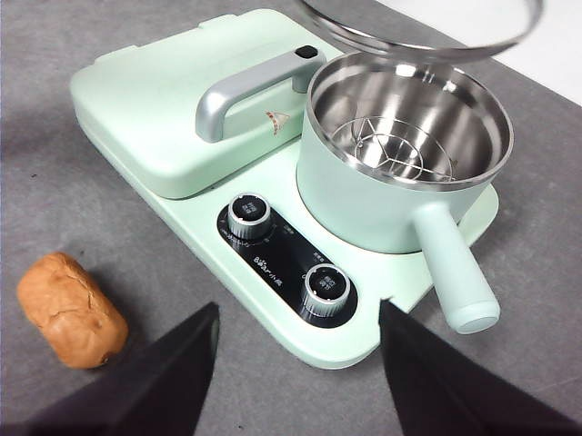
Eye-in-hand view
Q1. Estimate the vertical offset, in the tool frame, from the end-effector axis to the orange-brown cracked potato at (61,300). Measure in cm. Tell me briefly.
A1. Shift 8.6 cm down.

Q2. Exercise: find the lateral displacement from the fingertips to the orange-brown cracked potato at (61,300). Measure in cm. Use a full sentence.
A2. Centering the tool tip on the orange-brown cracked potato at (61,300) calls for a sideways translation of 16.6 cm left.

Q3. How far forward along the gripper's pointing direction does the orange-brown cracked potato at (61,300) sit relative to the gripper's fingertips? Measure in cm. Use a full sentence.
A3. In the pointing direction, the distance still to close between the jaws and the orange-brown cracked potato at (61,300) is 14.3 cm.

